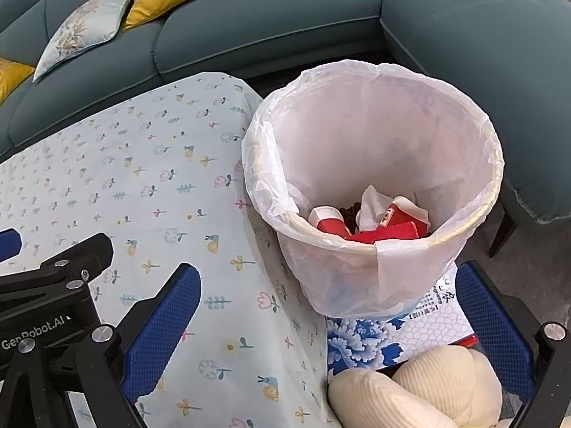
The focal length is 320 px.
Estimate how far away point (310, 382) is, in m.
0.260
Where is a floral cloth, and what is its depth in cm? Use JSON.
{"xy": [149, 173], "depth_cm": 33.4}
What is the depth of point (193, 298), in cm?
10.6
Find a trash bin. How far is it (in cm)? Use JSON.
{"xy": [351, 127], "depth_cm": 41.7}
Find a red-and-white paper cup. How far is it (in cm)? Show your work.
Location: (325, 219)
Endpoints: (310, 214), (345, 224)
Size in the image = sqrt((345 - 310)^2 + (224 - 214)^2) = 36 px
True size: about 4.7 cm
Distance = focal length * true size / size in the image = 320 * 4.7 / 36 = 41.8 cm
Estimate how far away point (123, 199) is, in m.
0.314
